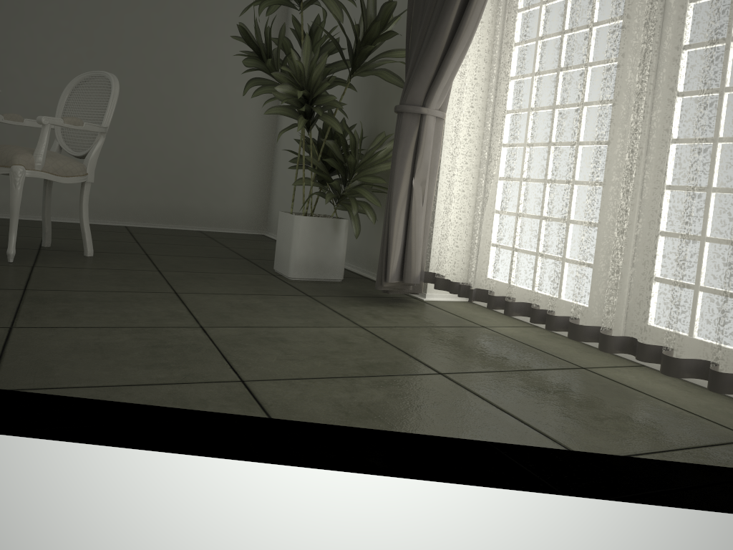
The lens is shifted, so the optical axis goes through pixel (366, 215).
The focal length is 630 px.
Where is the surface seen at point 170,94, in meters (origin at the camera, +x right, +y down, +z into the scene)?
(-1.71, -1.06, 5.51)

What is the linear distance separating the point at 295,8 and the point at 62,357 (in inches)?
89.0

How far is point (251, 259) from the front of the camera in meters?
4.11

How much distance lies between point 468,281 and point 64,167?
84.9 inches

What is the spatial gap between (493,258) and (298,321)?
0.84m

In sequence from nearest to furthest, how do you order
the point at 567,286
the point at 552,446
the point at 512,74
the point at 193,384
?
the point at 552,446 → the point at 193,384 → the point at 567,286 → the point at 512,74

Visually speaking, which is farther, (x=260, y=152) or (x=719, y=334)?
(x=260, y=152)

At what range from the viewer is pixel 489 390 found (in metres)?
1.82

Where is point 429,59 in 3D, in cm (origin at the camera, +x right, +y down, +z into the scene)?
(28, -69, 281)

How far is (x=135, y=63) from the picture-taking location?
211 inches

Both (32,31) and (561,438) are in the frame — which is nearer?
(561,438)

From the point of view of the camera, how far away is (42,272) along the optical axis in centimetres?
292

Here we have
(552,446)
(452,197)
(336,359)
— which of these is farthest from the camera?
(452,197)

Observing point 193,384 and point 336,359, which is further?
point 336,359

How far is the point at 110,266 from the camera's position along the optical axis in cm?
327

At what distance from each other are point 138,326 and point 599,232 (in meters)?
1.58

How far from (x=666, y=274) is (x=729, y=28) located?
2.38 ft

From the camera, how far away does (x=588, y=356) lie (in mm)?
2375

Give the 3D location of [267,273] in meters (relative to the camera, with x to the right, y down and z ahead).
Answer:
(-0.56, 0.33, 3.57)

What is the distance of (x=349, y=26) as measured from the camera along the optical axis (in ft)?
14.7

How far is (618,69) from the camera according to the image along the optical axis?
2096 millimetres

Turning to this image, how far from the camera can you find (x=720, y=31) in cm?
175

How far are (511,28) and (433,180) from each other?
80 cm
